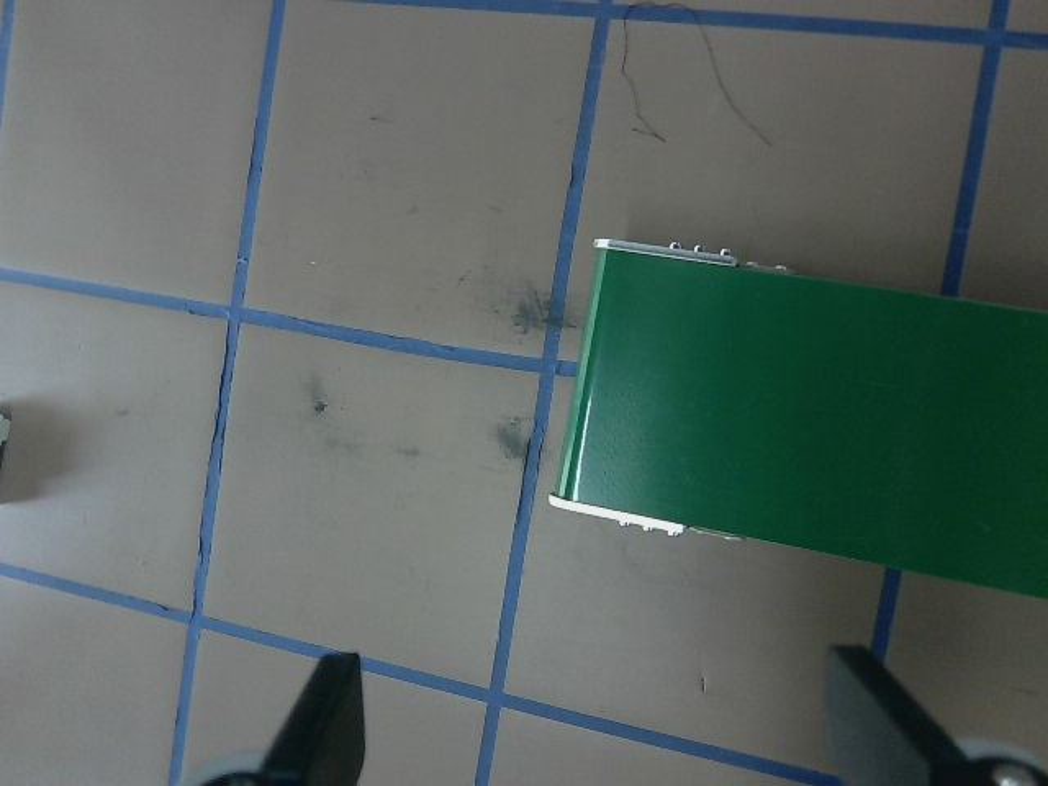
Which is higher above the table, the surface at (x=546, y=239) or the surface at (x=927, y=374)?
The surface at (x=927, y=374)

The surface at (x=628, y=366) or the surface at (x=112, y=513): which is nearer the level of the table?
The surface at (x=112, y=513)

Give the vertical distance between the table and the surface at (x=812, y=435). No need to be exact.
Roughly 7 cm

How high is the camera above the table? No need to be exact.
Roughly 51 cm

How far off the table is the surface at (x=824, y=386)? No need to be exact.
Roughly 7 cm

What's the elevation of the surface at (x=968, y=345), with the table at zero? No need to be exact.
Roughly 7 cm

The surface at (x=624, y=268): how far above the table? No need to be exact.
Roughly 7 cm

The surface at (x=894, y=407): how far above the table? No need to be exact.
Roughly 7 cm

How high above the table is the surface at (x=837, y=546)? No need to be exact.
Roughly 7 cm

